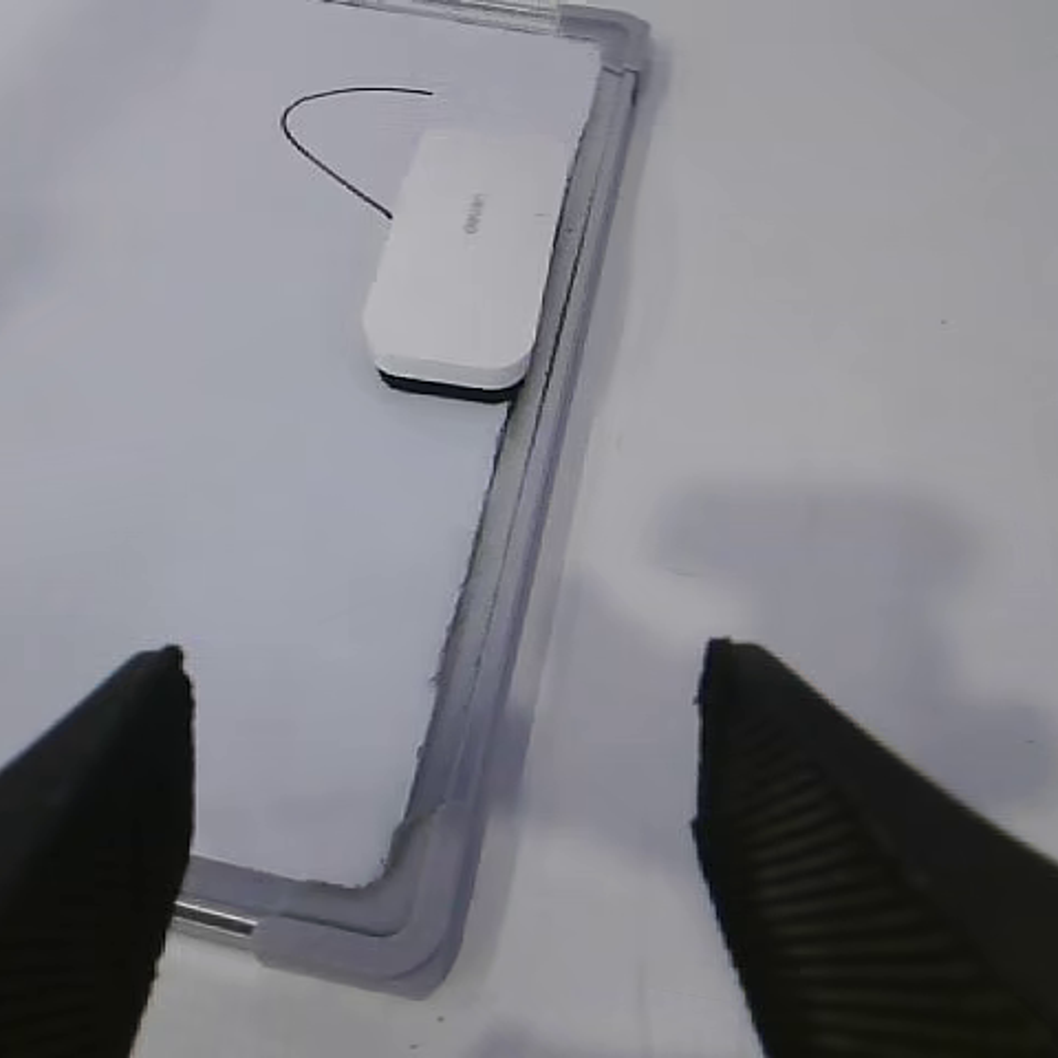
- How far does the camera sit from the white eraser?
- 38.9 cm, roughly.
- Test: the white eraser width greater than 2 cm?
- Yes.
